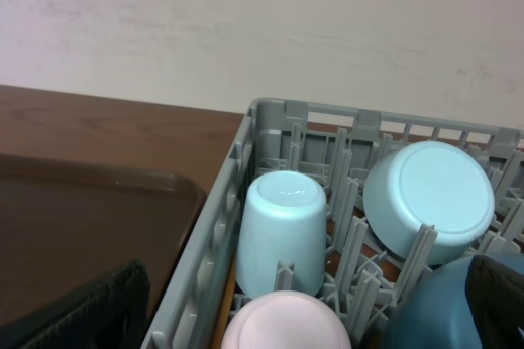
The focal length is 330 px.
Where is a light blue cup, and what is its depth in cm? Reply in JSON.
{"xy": [286, 207], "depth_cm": 22.0}
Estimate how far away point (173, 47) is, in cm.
55.8
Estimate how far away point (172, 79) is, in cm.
58.4
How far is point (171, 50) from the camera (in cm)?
56.1
